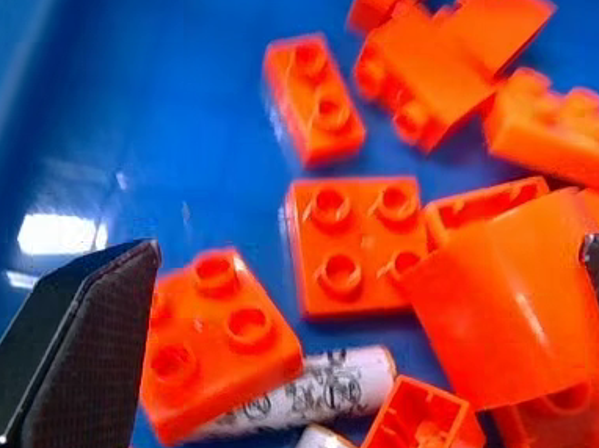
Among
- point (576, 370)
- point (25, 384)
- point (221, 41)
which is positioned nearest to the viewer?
point (25, 384)

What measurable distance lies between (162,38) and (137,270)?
8.6 centimetres

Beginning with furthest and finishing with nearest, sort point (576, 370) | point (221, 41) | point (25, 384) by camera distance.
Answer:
point (221, 41) → point (576, 370) → point (25, 384)

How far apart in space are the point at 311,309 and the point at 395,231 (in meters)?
0.026

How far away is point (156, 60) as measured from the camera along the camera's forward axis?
15.3cm

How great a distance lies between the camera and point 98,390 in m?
0.073

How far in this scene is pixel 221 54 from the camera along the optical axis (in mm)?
158

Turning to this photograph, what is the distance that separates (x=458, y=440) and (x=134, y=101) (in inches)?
4.07

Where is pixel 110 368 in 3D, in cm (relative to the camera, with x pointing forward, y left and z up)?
(7.7, 2.4, -1.8)

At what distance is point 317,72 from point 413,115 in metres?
0.025

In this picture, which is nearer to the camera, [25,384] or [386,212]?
[25,384]

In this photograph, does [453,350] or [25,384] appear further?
[453,350]

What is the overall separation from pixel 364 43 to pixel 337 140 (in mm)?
27

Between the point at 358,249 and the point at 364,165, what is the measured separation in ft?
0.088

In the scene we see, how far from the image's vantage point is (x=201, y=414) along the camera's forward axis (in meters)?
0.114

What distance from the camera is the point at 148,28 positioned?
15.6 cm

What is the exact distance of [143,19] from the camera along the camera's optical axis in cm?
15.7

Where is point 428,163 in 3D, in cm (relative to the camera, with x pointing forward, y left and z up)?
(15.8, -3.2, 1.5)

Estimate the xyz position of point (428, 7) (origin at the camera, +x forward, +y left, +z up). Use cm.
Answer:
(18.0, -3.7, 6.3)

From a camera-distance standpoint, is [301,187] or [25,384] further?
[301,187]

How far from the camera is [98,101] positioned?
0.145 metres

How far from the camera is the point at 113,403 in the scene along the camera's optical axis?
0.077 m

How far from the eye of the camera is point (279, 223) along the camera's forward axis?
144mm
